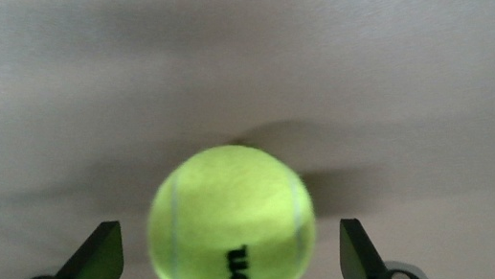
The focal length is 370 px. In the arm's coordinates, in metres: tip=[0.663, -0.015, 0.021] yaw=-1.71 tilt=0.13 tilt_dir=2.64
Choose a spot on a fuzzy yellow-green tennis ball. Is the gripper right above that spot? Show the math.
Fuzzy yellow-green tennis ball: at (233, 227)
Spot straight below the gripper: (231, 228)
Offset right in the picture ≈ 0.004 m
Offset up in the picture ≈ 0.021 m
Picture right, in the arm's axes = (cos(yaw), sin(yaw)) = (cos(-1.71), sin(-1.71)) = (-0.139, -0.990)
Picture up, in the arm's axes = (-sin(yaw), cos(yaw)) = (0.990, -0.139)
Move = offset right × picture right + offset up × picture up = 0.004 × (-0.139, -0.990) + 0.021 × (0.990, -0.139) = (0.020, -0.007) m
Goal = tip + move = (0.663, -0.015) + (0.020, -0.007) = (0.683, -0.022) m
Length of the move = √(0.020² + (-0.007)²) = 0.021 m
Lined up (within 0.02 m)? 0.021 ≥ 0.02, so no
